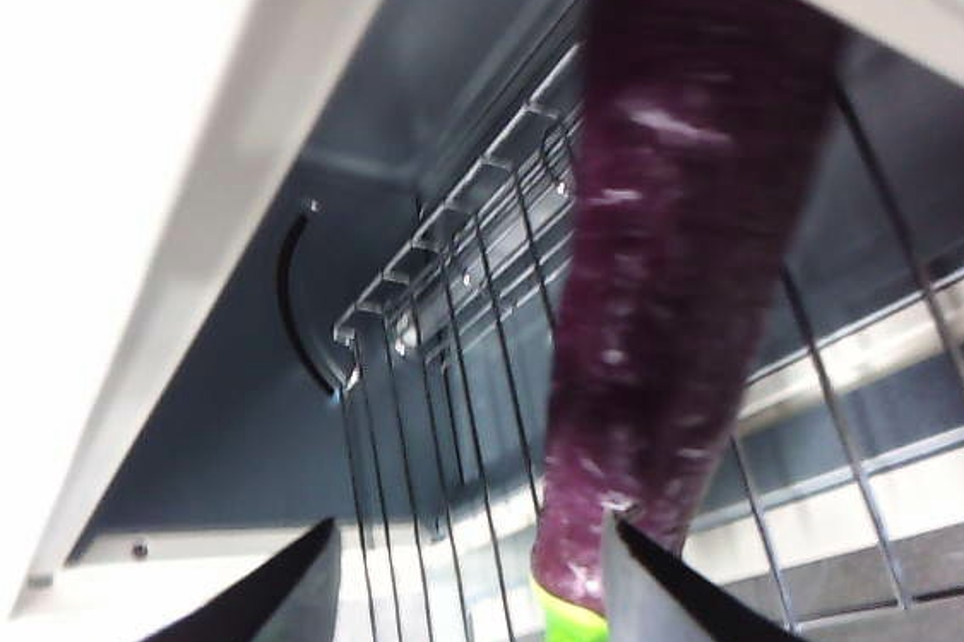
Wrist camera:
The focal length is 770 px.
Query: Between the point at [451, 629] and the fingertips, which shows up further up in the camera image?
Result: the fingertips
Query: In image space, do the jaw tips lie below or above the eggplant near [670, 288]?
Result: below
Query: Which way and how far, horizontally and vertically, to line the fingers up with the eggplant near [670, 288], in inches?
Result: right 1.4, up 1.5
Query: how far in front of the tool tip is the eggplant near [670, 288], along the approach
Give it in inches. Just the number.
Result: 0.8
